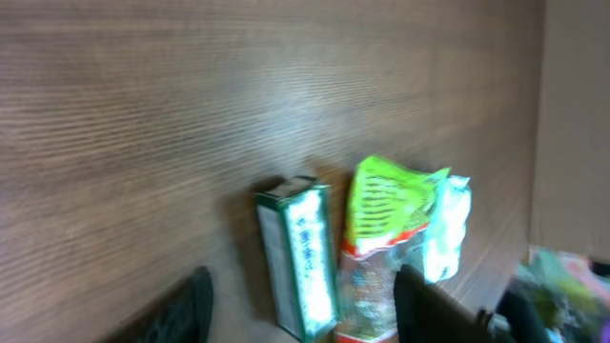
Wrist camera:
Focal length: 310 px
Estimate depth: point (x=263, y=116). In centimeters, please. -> 17.7 cm.
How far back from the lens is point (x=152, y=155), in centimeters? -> 13.7 cm.
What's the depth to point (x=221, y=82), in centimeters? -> 15.7 cm.
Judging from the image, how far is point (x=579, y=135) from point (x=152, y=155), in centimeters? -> 86.8 cm.
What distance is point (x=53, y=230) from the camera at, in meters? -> 0.115 m.
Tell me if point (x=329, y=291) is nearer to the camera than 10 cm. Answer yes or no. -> No.
